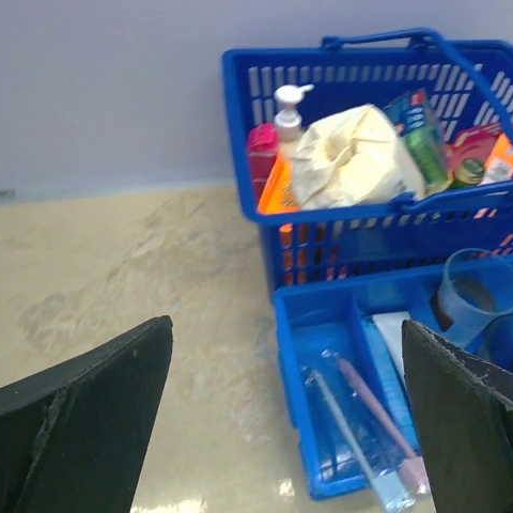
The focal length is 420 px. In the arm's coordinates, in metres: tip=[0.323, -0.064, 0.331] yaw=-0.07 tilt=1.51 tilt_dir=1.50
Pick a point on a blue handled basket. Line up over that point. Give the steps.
Blue handled basket: pixel (478, 82)
Where the gripper would land: (273, 490)
Error right in the picture ~ 0.203 m
Error up in the picture ~ 0.357 m
Picture right, in the arm's axes = (cos(yaw), sin(yaw)) = (cos(-0.07), sin(-0.07)) = (0.998, -0.070)
Picture up, in the arm's axes = (-sin(yaw), cos(yaw)) = (0.070, 0.998)
Move = error right * picture right + error up * picture up = 0.203 * (0.998, -0.070) + 0.357 * (0.070, 0.998) = (0.228, 0.342) m
New position = tip + move = (0.323, -0.064) + (0.228, 0.342) = (0.551, 0.278) m
Length of the move = sqrt(0.228**2 + 0.342**2) = 0.411 m
Lined up already (within 0.02 m)? 0.411 >= 0.02, so no
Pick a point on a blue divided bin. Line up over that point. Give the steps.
Blue divided bin: pixel (319, 315)
Where the gripper would land: (273, 490)
Error right in the picture ~ 0.044 m
Error up in the picture ~ 0.176 m
Picture right, in the arm's axes = (cos(yaw), sin(yaw)) = (cos(-0.07), sin(-0.07)) = (0.998, -0.070)
Picture up, in the arm's axes = (-sin(yaw), cos(yaw)) = (0.070, 0.998)
Move = error right * picture right + error up * picture up = 0.044 * (0.998, -0.070) + 0.176 * (0.070, 0.998) = (0.056, 0.173) m
New position = tip + move = (0.323, -0.064) + (0.056, 0.173) = (0.379, 0.109) m
Length of the move = sqrt(0.056**2 + 0.173**2) = 0.182 m
Lined up already (within 0.02 m)? 0.182 >= 0.02, so no
